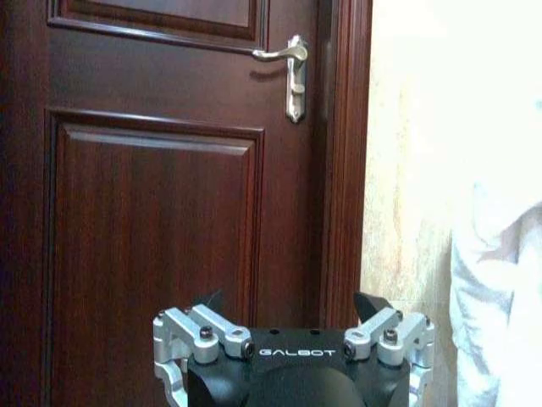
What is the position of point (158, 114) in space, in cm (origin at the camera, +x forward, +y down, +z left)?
(60.5, -15.2, 26.4)

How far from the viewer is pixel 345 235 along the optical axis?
55.0 centimetres

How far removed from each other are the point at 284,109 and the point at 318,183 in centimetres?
15.6

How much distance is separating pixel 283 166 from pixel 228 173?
0.424 ft

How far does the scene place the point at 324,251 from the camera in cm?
57.0

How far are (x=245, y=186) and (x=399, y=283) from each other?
37.4cm

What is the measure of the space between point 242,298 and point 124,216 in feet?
0.98

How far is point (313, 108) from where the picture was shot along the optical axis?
2.119ft

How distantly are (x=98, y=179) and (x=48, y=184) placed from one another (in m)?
0.10

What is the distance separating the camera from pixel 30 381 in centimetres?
58.1

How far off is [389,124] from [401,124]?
0.03m

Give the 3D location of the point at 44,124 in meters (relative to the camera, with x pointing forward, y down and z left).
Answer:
(0.568, -0.129, 0.489)

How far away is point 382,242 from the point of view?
0.58 meters

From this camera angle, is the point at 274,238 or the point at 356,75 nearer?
the point at 356,75

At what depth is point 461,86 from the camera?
0.60 m

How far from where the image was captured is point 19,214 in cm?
56.5

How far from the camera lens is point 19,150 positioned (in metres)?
0.56

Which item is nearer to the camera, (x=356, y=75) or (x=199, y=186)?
(x=356, y=75)

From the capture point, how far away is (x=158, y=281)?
622mm

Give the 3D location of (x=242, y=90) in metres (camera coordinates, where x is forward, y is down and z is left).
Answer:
(0.632, -0.200, 0.082)

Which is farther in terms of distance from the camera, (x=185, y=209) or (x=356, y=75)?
(x=185, y=209)
